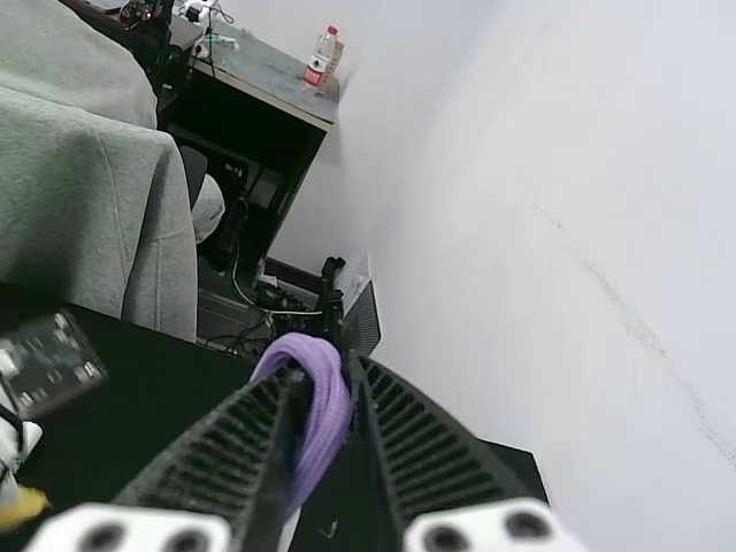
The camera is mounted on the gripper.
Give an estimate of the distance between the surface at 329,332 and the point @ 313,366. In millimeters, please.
1948
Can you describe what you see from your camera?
My dark, ridged gripper fingers are holding a looped purple cord or strap above a black surface. Behind it, grey fabric is draped on the left, with a desk holding a bottle with a red cap and some tangled cables underneath. A plain white wall with a few scuff marks fills the right side.
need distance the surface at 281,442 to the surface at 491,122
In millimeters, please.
1423
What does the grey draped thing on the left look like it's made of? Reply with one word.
Fabric
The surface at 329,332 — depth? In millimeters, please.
2058
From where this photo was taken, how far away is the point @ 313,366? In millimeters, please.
126
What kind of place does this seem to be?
An indoor office or workspace
